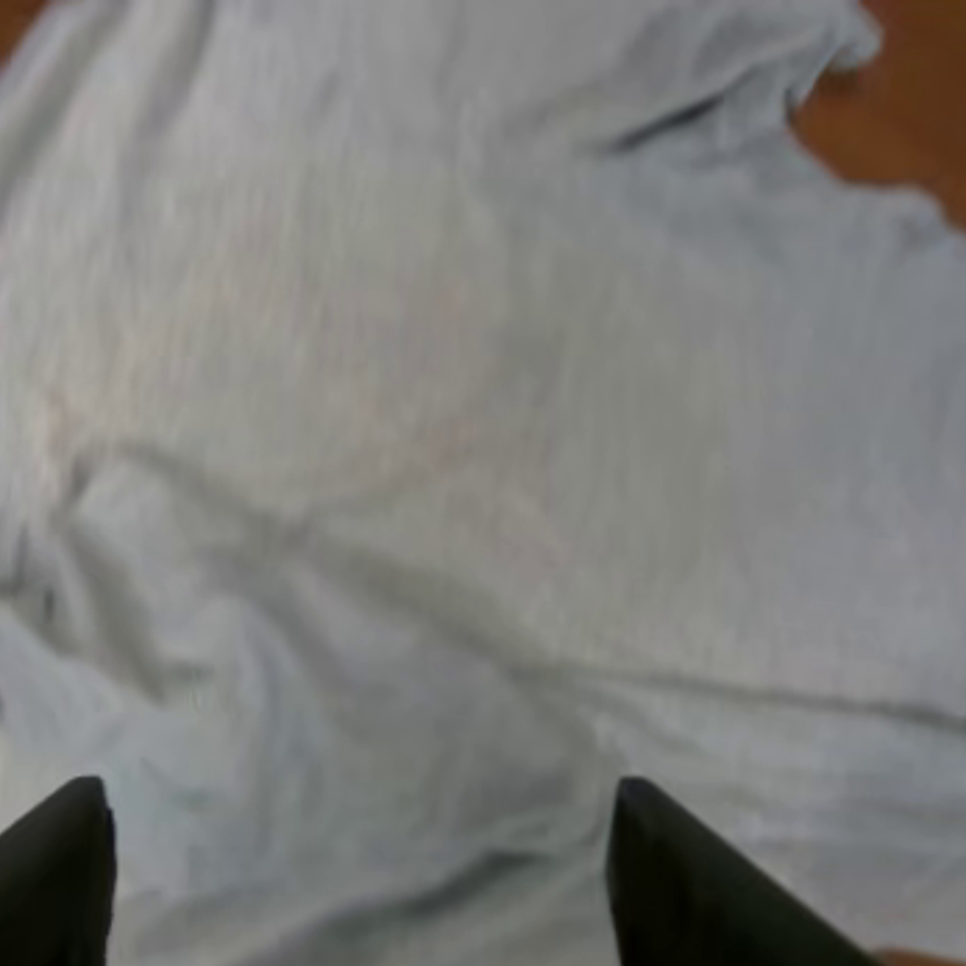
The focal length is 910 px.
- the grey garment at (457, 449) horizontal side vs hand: Right.
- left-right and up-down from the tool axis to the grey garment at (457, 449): Right 0.027 metres; down 0.032 metres.
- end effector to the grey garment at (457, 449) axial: 0.179 metres.
